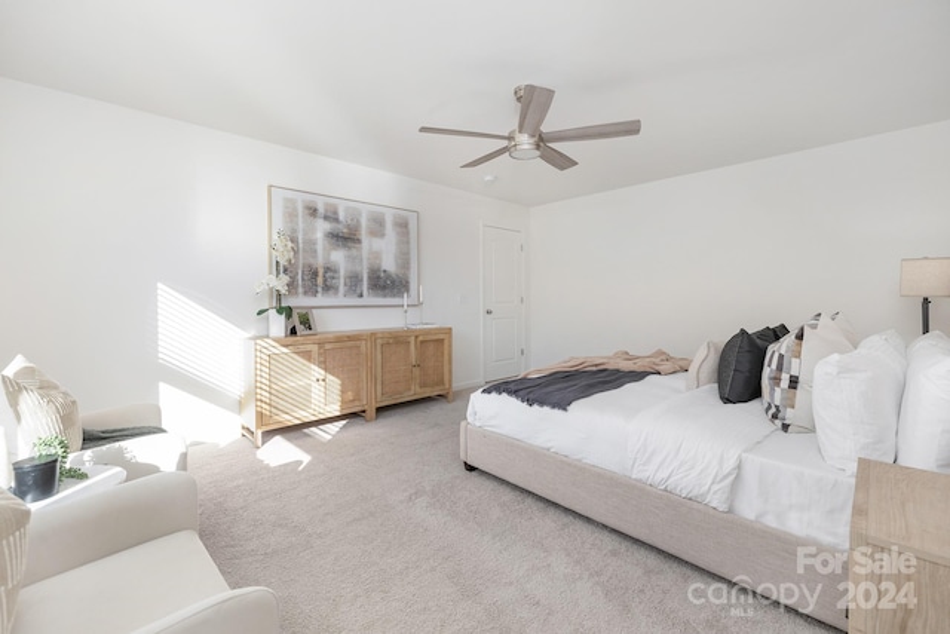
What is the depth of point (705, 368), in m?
2.58
